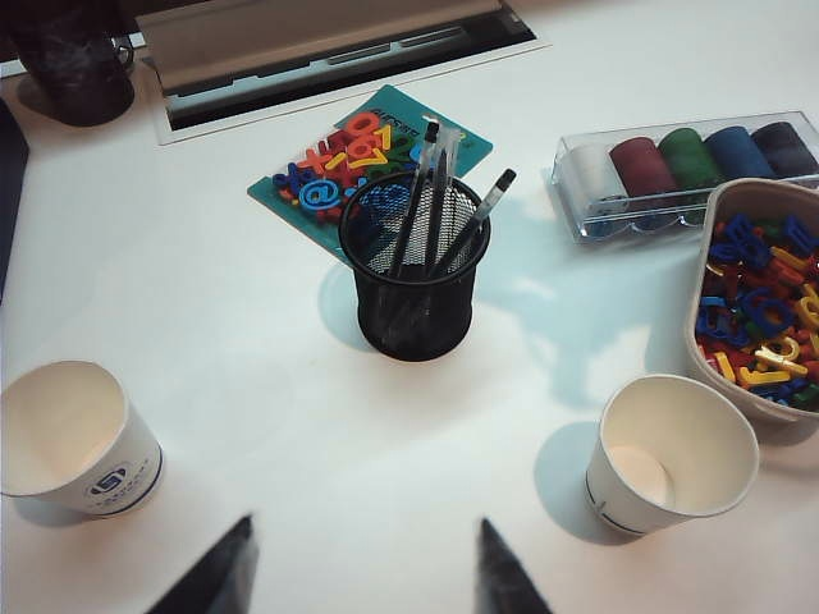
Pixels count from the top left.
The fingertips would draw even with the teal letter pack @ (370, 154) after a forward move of 43.6 centimetres.
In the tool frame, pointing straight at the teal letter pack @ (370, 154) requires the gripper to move down.
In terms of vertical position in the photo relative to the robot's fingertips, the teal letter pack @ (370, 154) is further up.
